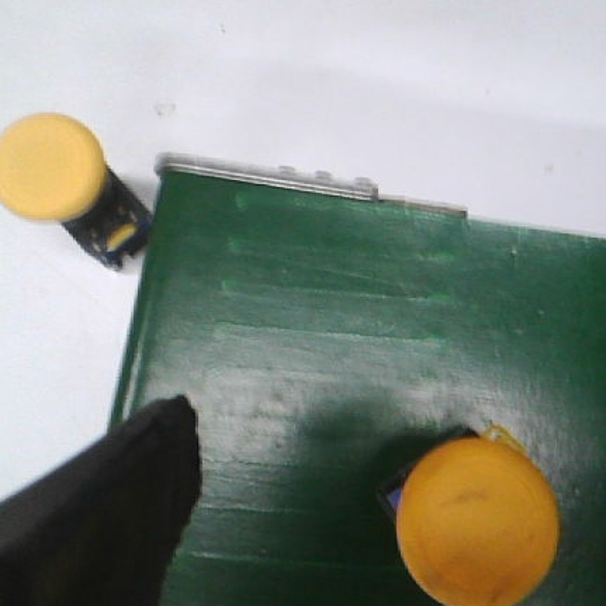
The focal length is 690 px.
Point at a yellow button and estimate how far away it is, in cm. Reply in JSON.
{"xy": [47, 160], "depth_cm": 23.6}
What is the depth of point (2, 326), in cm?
29.8
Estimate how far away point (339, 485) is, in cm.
22.8
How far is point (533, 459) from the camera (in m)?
0.23
